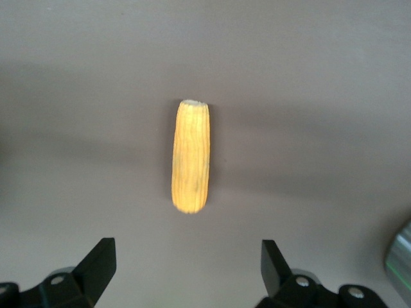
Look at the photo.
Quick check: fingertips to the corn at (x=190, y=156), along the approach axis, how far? About 15.5 centimeters.
